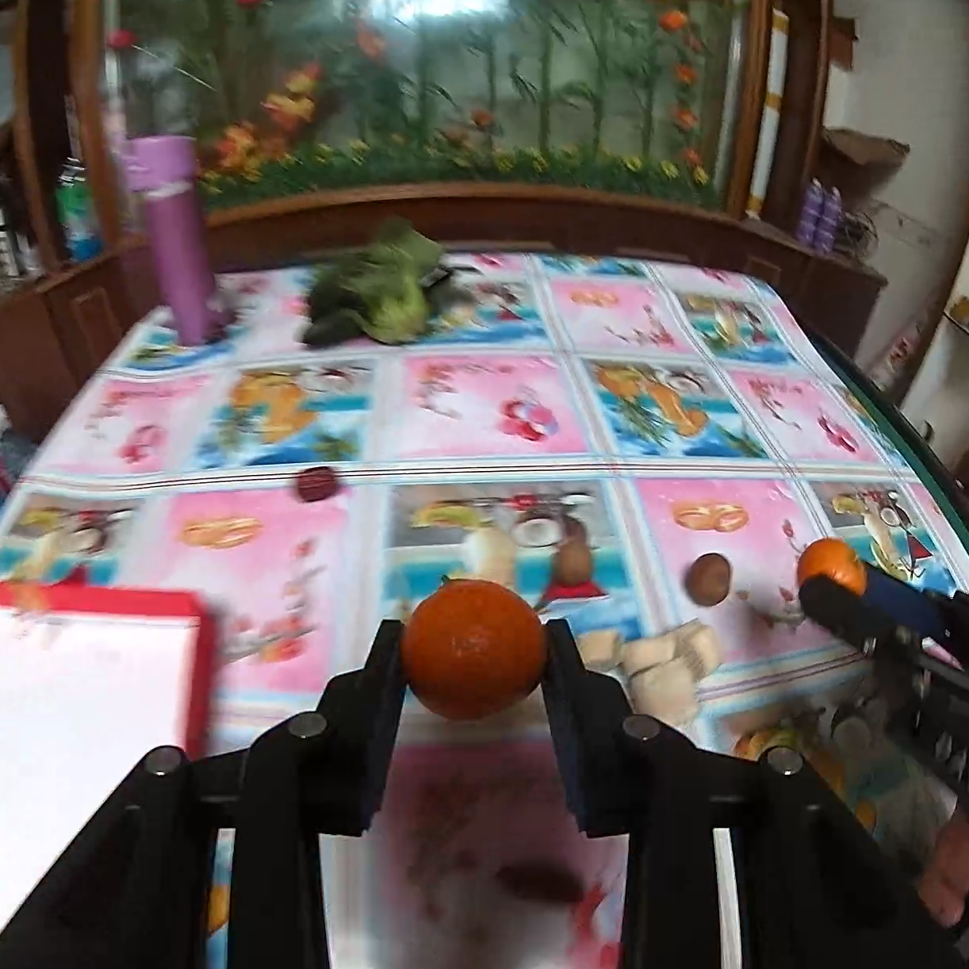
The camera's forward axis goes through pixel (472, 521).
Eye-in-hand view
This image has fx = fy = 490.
**Question:** Tell me the coordinates of the purple bottle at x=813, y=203 in the camera's frame of reference, where the axes are x right, y down, z forward, in centimetres.
**Answer:** (99.9, -90.3, 93.7)

